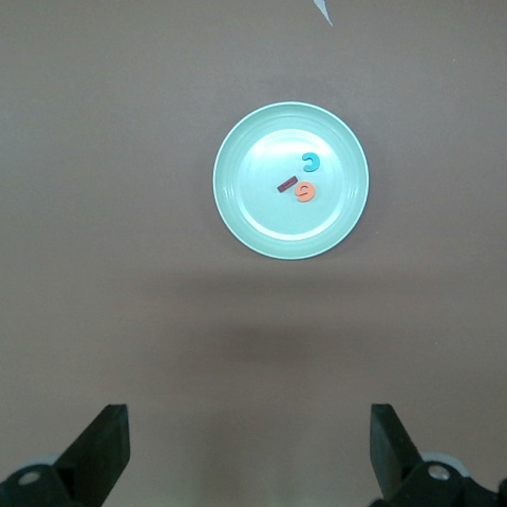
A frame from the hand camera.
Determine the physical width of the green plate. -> Around 19.6 cm
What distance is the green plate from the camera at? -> Around 53.2 cm
